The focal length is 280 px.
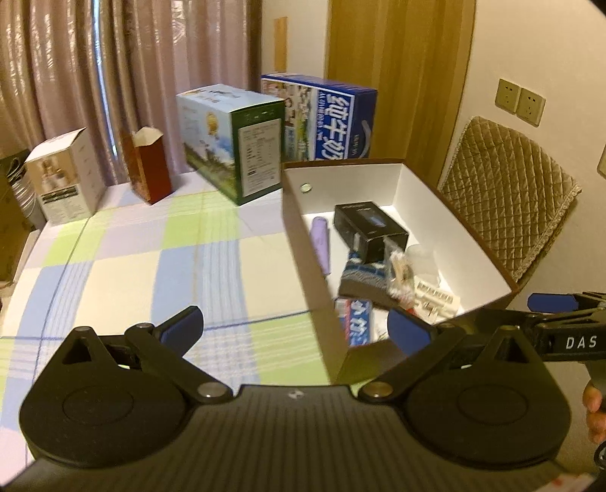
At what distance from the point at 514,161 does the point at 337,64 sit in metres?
0.539

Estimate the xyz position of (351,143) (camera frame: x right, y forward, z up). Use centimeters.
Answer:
(11.4, 55.2, 20.2)

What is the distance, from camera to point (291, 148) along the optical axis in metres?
0.672

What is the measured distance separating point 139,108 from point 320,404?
5.077ft

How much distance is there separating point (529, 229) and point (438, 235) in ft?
1.246

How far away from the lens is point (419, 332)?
102 millimetres

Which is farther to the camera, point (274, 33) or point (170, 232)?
point (274, 33)

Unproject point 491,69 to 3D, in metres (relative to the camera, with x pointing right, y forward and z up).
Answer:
(0.593, 0.585, 0.522)

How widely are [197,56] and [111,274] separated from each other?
1169 millimetres

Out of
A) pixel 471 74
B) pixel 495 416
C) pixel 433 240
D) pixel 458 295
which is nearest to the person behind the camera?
pixel 495 416

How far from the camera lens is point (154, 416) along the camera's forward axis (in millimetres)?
46

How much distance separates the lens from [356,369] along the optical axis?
0.269 metres

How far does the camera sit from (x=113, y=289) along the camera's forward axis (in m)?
0.397

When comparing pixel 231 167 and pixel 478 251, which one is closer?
pixel 478 251

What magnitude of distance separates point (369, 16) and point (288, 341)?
73.2 cm

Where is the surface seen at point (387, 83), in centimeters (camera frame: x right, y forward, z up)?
(24.6, 65.5, 42.9)

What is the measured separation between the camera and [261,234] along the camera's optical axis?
1.678ft

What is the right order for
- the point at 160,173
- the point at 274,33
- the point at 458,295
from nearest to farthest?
the point at 458,295 < the point at 160,173 < the point at 274,33

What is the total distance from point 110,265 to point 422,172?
0.958m

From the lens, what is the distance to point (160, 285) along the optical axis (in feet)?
1.353

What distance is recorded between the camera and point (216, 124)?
49.2cm

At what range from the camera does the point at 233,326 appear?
1.219 ft

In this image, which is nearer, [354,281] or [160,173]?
[354,281]
